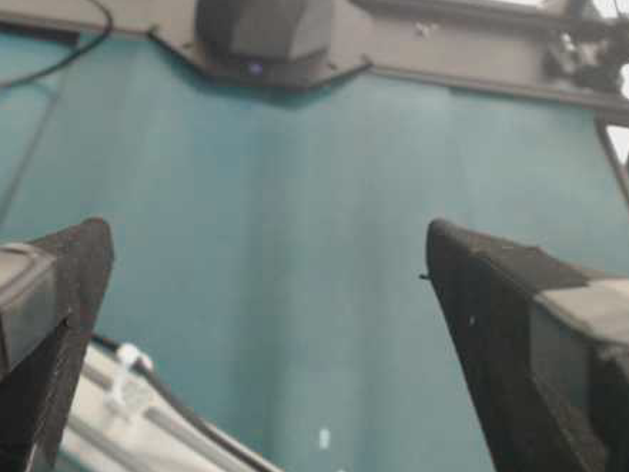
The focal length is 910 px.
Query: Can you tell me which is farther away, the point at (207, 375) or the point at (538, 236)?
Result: point at (538, 236)
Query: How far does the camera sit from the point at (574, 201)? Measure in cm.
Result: 69
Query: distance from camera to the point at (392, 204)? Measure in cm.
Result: 66
